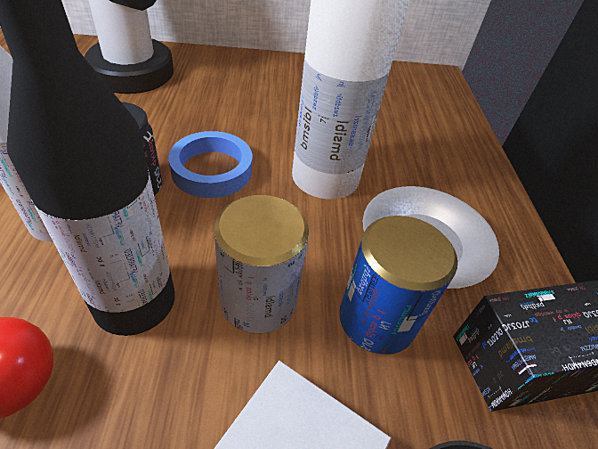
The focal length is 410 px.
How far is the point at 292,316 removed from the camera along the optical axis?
0.392m

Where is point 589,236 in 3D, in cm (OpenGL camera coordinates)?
(46.4, -1.9, -67.8)

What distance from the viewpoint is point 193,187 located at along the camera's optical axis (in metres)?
0.479

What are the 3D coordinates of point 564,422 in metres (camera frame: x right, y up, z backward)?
(0.220, -0.165, -0.351)

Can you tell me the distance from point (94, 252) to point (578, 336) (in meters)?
0.364

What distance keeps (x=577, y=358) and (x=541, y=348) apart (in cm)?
2.6

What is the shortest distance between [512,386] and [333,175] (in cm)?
27.0

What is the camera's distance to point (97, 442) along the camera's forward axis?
11.95 inches

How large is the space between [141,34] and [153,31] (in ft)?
0.529

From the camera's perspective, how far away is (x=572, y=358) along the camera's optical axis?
1.024 ft

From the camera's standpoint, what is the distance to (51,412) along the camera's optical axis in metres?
0.313

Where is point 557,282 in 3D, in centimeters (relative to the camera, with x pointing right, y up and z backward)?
(27.7, -6.3, -45.4)

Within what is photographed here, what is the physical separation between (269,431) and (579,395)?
27.5 centimetres

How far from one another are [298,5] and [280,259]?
0.574 m

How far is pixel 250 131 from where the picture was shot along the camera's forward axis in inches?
23.15

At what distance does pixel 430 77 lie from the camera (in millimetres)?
751

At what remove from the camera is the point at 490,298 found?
342mm

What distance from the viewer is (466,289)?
1.429 feet
